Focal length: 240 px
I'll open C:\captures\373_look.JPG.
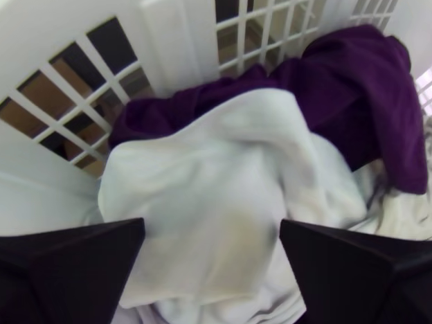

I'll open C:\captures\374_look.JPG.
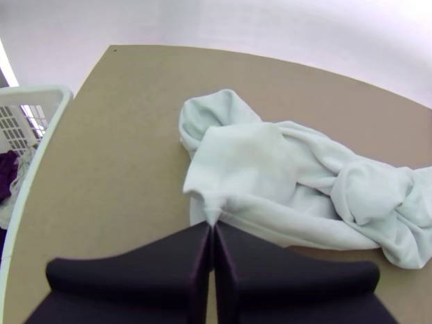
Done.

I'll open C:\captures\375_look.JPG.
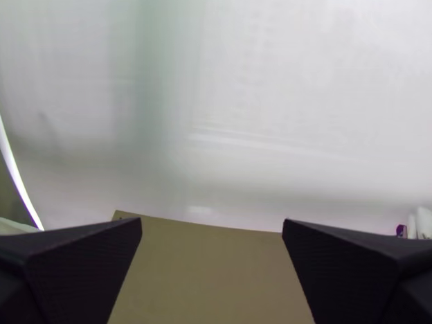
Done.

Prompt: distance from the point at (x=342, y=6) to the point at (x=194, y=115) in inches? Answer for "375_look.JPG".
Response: The straight-line distance between the point at (x=342, y=6) and the point at (x=194, y=115) is 15.1 in.

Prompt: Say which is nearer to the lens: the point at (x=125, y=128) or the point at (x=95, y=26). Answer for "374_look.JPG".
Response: Comparing the point at (x=125, y=128) with the point at (x=95, y=26), the nearer to the camera is the point at (x=125, y=128).

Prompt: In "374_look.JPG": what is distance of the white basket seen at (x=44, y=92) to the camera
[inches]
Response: The distance between the lens and the white basket seen at (x=44, y=92) is 14.8 in.

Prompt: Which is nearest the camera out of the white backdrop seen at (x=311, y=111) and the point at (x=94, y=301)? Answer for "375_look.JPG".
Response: Between the white backdrop seen at (x=311, y=111) and the point at (x=94, y=301), the one closer to the camera is the point at (x=94, y=301).

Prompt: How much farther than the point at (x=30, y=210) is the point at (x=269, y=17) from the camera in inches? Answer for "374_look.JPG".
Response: Along the optical axis, the point at (x=269, y=17) lies beyond the point at (x=30, y=210) by 7.2 in.

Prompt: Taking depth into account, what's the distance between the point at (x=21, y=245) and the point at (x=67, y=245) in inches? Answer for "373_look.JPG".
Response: The straight-line distance between the point at (x=21, y=245) and the point at (x=67, y=245) is 0.5 in.

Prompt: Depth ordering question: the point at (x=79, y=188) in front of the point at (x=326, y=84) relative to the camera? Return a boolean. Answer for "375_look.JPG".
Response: False

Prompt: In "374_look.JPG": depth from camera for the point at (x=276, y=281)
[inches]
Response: From where the picture was taken, the point at (x=276, y=281) is about 1.5 in away.

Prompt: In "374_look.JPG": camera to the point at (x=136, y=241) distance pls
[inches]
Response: The point at (x=136, y=241) is at a depth of 9.7 in.

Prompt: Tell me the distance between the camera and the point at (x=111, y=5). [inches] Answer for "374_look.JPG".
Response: Looking through the camera, the point at (x=111, y=5) is about 15.5 in away.

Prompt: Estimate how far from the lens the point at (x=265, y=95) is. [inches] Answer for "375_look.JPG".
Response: The estimated depth of the point at (x=265, y=95) from the camera is 18.1 in.

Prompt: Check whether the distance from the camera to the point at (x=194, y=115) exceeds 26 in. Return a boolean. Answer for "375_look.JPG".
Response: False

